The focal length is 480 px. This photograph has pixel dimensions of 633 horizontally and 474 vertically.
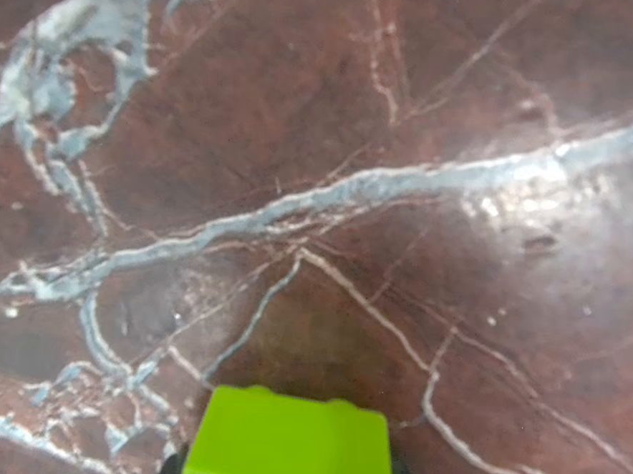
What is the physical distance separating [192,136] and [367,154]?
0.099ft

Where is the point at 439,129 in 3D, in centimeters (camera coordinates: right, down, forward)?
(1.9, -1.6, 7.7)

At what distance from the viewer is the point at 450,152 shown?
0.08 m

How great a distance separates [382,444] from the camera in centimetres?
8.5

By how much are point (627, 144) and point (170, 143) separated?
2.87 inches

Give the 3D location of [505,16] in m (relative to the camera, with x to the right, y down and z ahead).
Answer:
(0.028, -0.030, 0.071)

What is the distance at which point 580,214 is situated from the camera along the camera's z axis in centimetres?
8.0

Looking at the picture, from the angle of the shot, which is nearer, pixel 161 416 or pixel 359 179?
pixel 359 179

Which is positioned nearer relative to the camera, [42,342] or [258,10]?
[258,10]

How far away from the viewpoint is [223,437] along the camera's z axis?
8.2 cm

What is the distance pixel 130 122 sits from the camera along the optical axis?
8.2 centimetres

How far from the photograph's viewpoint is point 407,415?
0.10 metres

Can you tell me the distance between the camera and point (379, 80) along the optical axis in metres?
0.08

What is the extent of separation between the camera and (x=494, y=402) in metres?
0.09

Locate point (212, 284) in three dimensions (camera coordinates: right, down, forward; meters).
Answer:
(-0.020, 0.008, 0.091)

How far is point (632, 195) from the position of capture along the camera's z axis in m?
0.08

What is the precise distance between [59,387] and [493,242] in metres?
0.09

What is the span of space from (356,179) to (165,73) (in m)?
0.04

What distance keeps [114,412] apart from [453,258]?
0.253ft

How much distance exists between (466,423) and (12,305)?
9.4 cm

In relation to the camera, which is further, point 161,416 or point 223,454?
point 161,416
